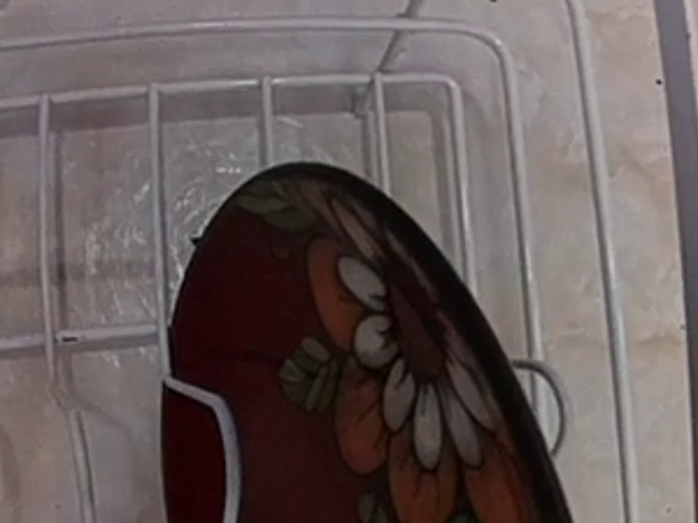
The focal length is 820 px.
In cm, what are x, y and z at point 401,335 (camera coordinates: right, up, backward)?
(0.8, -1.2, -13.1)

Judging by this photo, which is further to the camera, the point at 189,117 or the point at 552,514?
the point at 189,117

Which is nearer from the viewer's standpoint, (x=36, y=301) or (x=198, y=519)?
(x=198, y=519)

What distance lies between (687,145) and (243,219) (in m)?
0.086

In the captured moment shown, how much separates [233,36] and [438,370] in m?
0.152

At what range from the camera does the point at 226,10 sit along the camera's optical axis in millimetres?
238

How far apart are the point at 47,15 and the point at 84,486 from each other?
0.137 metres

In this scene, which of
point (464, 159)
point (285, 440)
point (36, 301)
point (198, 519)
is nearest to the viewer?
point (285, 440)

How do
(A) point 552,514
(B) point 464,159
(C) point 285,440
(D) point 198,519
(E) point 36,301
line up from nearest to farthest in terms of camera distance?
(A) point 552,514 < (C) point 285,440 < (D) point 198,519 < (E) point 36,301 < (B) point 464,159

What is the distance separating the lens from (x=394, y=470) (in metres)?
0.137

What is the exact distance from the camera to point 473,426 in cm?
11.3

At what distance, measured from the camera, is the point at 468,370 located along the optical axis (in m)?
0.110

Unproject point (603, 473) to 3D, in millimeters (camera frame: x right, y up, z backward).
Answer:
(78, -66, -240)

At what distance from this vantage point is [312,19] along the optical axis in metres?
0.202

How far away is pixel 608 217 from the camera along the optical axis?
24.5 cm

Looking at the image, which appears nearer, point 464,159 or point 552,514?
point 552,514

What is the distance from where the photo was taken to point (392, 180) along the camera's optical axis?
0.789 feet

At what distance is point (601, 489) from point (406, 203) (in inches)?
4.21

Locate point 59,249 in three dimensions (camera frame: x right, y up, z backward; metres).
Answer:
(-0.083, 0.004, -0.225)

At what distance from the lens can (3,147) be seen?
0.740 ft

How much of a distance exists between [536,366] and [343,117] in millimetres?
93

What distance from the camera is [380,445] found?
0.140m

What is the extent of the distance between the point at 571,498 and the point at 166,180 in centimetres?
15.4
